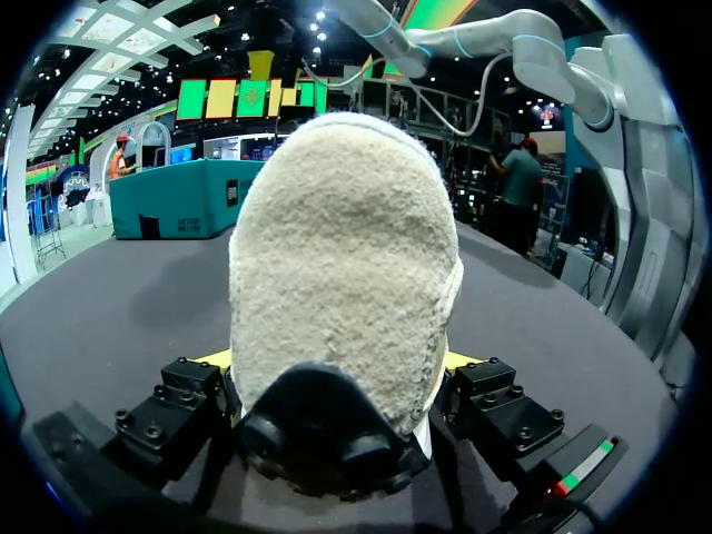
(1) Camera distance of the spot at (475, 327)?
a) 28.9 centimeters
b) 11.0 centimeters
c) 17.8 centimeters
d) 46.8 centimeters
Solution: c)
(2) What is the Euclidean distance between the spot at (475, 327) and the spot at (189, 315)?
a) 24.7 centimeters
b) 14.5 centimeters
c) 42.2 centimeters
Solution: a)
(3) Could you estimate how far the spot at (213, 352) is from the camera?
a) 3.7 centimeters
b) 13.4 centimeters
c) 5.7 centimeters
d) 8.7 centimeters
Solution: b)
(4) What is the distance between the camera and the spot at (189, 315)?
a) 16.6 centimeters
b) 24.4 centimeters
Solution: a)
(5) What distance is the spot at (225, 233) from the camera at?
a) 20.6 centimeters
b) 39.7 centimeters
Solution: b)
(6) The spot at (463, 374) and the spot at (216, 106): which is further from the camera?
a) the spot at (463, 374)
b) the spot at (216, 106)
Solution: b)
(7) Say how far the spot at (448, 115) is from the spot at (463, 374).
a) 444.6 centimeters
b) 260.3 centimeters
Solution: b)
